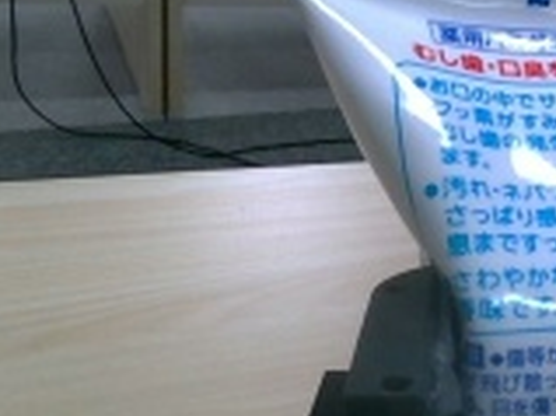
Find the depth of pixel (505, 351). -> 8.3 cm
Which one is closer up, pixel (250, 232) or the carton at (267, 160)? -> not in this picture
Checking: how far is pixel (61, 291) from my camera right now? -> 37.3 cm
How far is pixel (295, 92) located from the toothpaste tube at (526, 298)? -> 158.0 cm
